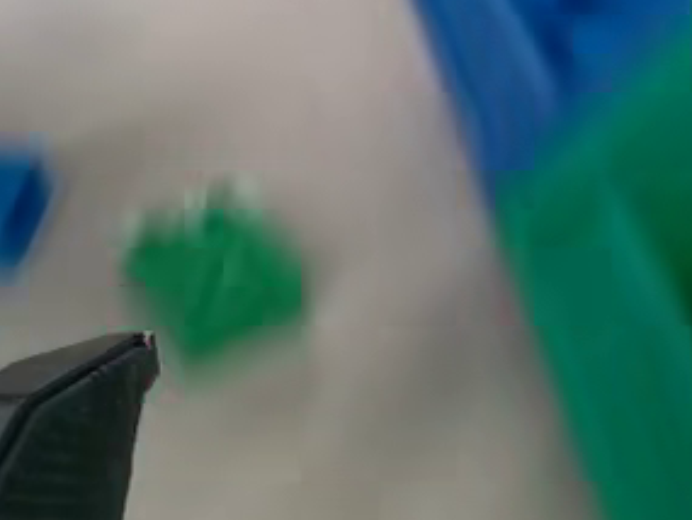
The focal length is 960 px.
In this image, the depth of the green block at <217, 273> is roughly 21.9 cm.
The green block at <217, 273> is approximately 3.6 cm in width.
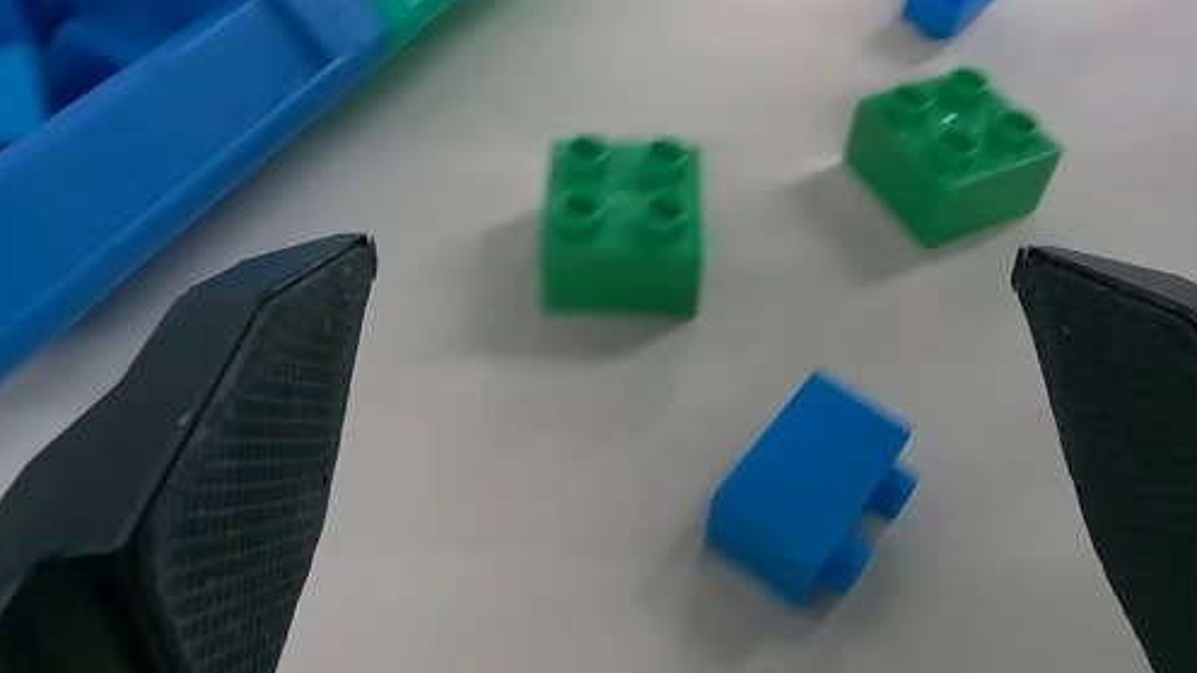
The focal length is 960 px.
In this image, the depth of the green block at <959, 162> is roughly 20.1 cm.
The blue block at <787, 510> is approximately 2.0 cm in width.
